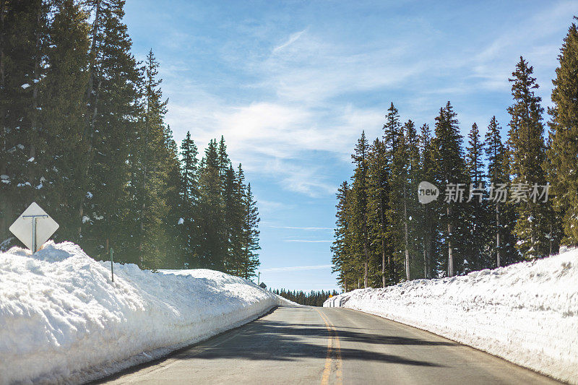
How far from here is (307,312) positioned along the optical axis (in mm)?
32250

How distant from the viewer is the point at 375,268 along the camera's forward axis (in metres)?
57.4

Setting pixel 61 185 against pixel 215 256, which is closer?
pixel 61 185

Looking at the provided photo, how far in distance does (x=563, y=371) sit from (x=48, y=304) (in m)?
10.1

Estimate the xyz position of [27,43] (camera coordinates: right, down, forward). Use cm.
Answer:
(-1461, -830, 2439)

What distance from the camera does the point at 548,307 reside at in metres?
9.62

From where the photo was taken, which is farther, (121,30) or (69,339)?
(121,30)

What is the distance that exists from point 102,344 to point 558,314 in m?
9.71

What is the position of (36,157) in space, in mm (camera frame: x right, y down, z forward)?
(-14117, -1979, 24438)

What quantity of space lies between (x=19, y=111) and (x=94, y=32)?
10.6 meters

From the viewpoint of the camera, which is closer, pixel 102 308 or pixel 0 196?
pixel 102 308

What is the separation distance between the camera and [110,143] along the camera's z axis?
31.7 m

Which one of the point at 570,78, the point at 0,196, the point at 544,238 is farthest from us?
the point at 544,238

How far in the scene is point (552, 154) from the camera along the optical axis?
1367 inches

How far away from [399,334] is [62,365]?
11689 mm

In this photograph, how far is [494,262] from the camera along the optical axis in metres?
61.3

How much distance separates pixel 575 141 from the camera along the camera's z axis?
3256 centimetres

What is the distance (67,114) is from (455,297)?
23362 mm

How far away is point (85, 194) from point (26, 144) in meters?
4.67

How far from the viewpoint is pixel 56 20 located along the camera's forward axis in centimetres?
2511

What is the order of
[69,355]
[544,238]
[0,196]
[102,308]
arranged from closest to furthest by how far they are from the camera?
[69,355]
[102,308]
[0,196]
[544,238]

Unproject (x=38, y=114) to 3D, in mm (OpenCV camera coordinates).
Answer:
(-13817, -4307, 24125)

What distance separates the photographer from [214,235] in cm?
5794
